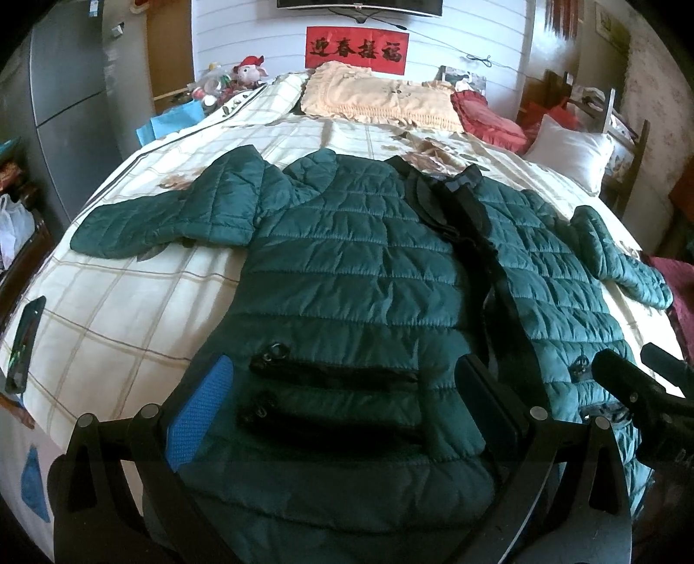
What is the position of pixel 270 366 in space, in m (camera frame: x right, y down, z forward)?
(-0.049, 0.056, 0.170)

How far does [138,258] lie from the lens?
27.8cm

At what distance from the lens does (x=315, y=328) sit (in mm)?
193

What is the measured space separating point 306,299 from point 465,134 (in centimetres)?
104.2

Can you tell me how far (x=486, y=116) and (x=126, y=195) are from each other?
1267mm

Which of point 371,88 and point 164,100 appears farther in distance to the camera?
point 164,100

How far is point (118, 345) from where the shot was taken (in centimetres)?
19.4

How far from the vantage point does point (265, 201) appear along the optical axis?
11.14 inches

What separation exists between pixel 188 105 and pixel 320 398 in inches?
44.91

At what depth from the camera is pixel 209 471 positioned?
0.375 feet

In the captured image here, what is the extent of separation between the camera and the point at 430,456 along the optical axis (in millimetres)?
126

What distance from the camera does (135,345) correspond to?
0.650 feet

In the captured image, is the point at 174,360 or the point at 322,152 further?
the point at 322,152

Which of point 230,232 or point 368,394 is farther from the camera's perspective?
point 230,232

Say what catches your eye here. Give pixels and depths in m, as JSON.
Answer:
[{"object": "jacket", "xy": [369, 278], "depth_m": 0.226}, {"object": "bed", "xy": [130, 313], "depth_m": 0.222}]

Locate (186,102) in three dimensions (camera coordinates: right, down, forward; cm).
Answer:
(-73.6, -85.3, 87.6)

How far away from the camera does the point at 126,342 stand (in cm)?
19.9

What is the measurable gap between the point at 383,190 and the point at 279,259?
17.7cm
